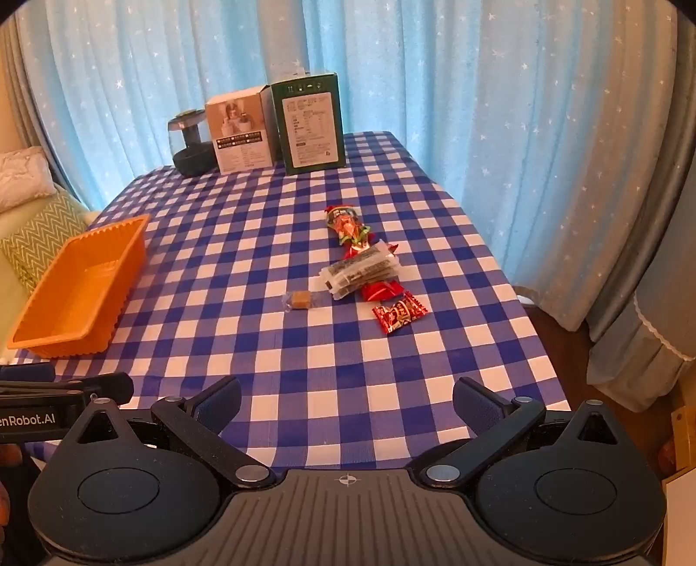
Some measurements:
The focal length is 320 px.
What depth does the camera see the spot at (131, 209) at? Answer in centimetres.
Roughly 65.6 cm.

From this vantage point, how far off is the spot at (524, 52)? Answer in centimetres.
Roughly 58.4 cm.

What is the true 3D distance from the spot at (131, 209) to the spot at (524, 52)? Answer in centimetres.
Roughly 111.1 cm.

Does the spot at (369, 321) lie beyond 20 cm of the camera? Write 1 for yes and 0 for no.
1

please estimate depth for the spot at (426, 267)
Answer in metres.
Roughly 0.420 m.

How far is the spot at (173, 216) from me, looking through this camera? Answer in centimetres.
Roughly 58.9 cm.

